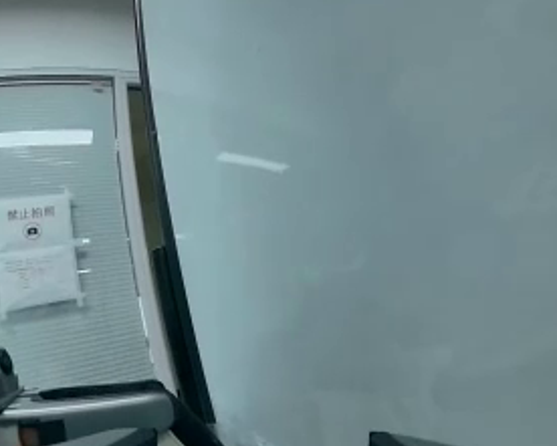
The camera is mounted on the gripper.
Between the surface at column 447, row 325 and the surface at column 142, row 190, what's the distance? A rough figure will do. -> 56 inches
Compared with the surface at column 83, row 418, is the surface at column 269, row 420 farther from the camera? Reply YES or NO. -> YES
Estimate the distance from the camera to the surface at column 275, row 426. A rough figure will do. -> 7 inches
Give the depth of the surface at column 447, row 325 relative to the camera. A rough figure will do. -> 4 inches
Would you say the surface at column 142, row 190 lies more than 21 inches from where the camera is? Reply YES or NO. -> YES
